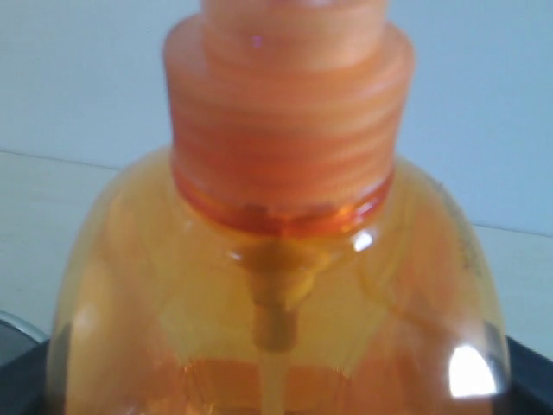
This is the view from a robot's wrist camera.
sensor-to-pixel (121, 143) distance (metres):
0.435
depth of pixel (38, 297) (metres):
0.339
pixel (137, 63) vs pixel (57, 182) closest:
pixel (137, 63)
pixel (57, 182) ↔ pixel (137, 63) distance (metres):
0.159
distant one of pixel (80, 212), pixel (472, 93):
pixel (80, 212)
pixel (21, 66) distance to camera (metres):
0.392
